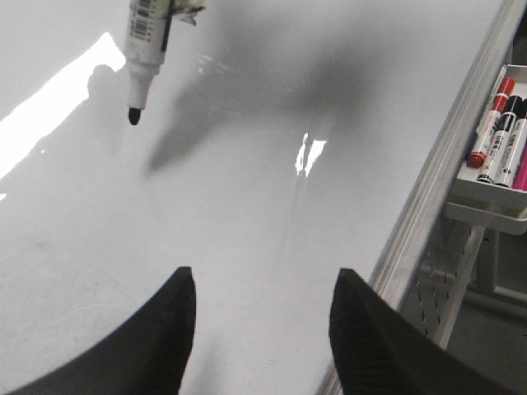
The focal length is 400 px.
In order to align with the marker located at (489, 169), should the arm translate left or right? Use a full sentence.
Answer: Aligning the TCP with the marker located at (489, 169) requires a shift to the right.
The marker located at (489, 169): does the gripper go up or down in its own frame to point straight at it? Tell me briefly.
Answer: It's down in the gripper's frame.
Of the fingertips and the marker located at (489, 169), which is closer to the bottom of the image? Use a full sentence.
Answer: The fingertips are closer to the bottom edge than the marker located at (489, 169).
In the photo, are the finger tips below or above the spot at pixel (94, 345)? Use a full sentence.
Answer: The finger tips appear above the spot at pixel (94, 345) in the photo.
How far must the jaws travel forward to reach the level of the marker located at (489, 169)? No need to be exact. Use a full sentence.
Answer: In the gripper's forward direction, the gap from the tips to the marker located at (489, 169) measures 306 millimeters.
